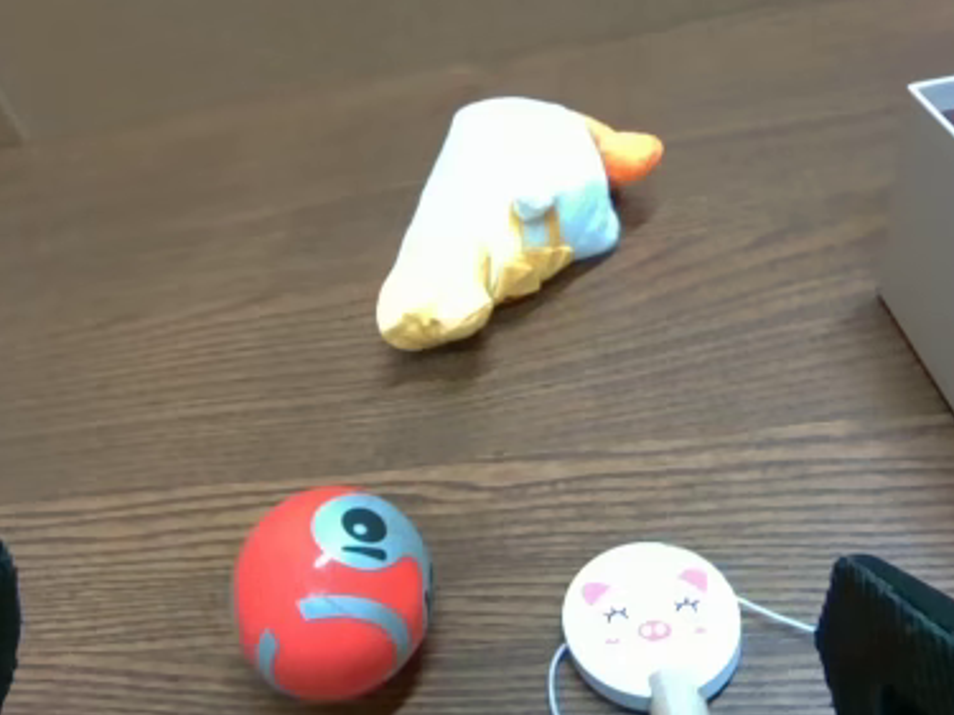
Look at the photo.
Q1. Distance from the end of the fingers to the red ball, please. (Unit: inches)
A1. roughly 5.3 inches

